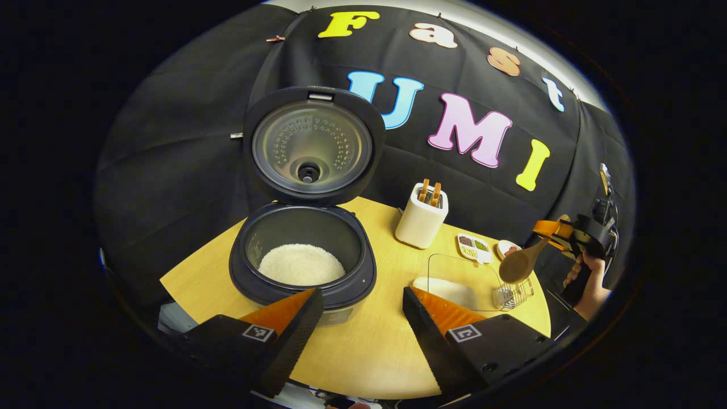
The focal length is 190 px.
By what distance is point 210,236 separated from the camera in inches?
26.68

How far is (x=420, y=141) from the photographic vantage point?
0.68 metres

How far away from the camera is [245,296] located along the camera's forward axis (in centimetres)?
16.4

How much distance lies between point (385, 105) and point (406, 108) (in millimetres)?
90

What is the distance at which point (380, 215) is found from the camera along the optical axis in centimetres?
69.3

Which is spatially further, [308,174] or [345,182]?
[345,182]

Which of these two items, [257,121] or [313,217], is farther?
[313,217]

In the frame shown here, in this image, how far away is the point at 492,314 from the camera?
31.2 cm

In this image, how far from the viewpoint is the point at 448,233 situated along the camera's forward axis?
2.207ft

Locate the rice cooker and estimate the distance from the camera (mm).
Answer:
[304, 267], 319 mm

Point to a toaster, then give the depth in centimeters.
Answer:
(421,218), 50.2 centimeters

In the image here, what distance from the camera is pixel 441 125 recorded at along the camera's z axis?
2.071 feet

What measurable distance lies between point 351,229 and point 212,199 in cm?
78.3

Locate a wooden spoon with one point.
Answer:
(519, 264)

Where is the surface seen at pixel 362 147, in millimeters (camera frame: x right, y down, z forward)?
(-2, -114, 288)

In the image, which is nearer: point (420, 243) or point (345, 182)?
point (345, 182)

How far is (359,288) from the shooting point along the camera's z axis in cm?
22.4

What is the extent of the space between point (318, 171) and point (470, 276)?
1.788ft

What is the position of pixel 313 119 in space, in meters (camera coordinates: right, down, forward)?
(-0.075, -0.150, 0.236)

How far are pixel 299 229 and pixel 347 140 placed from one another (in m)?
0.23

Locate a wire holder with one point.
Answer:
(514, 294)
